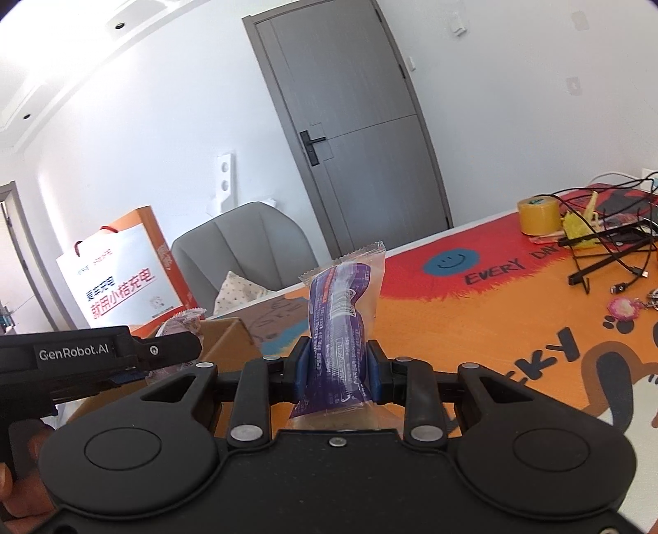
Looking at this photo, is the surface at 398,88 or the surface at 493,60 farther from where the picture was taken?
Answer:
The surface at 398,88
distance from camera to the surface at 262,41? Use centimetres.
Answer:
About 153.5 centimeters
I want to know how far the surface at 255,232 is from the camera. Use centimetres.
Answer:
About 102.8 centimeters
